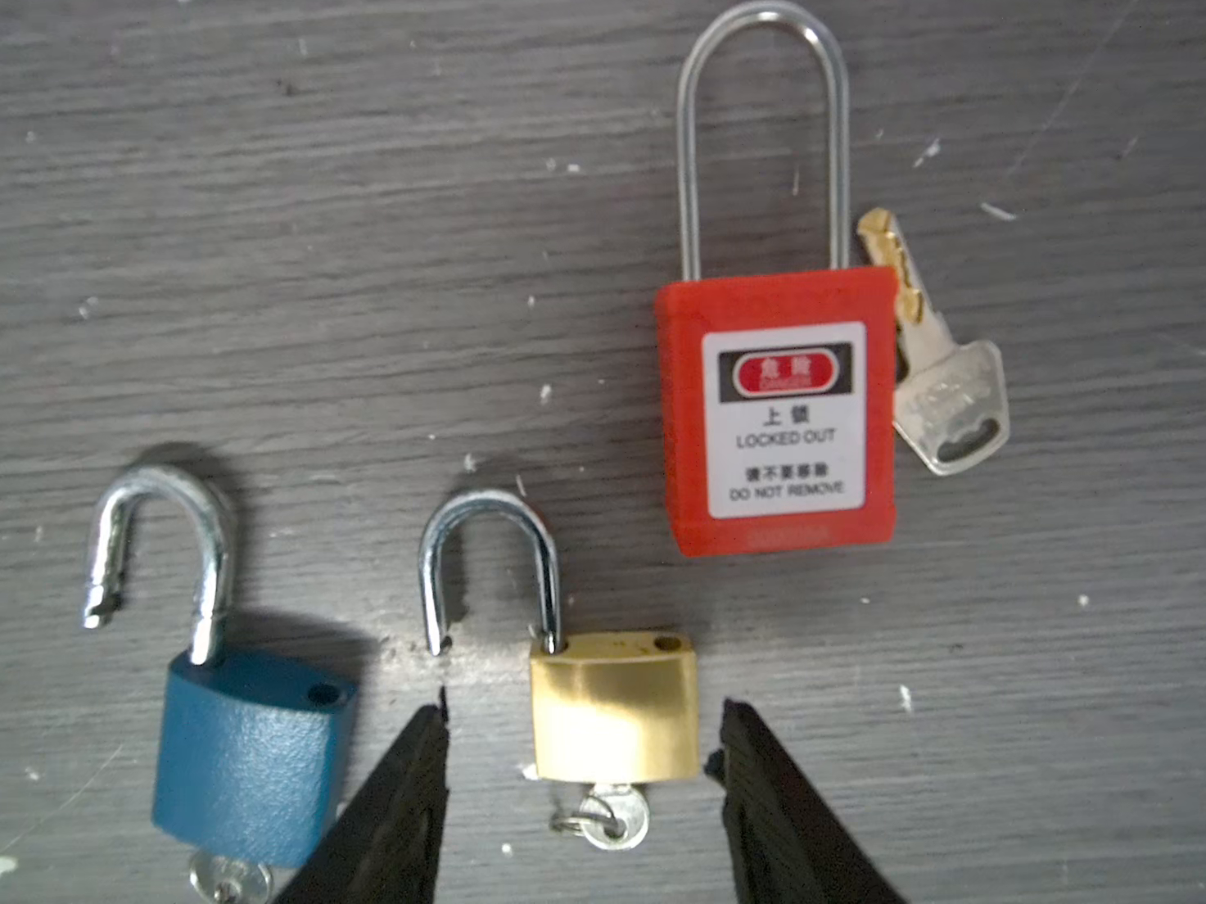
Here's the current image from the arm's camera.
<question>Which direction, right or left, would a camera pan that heads away from the metal key located at 952,404?</question>
<answer>left</answer>
<question>If a scanner bar swept this photo starting at its right side, which would it pass over later, the small brass padlock located at 614,684 or the metal key located at 952,404?</question>
<answer>the small brass padlock</answer>
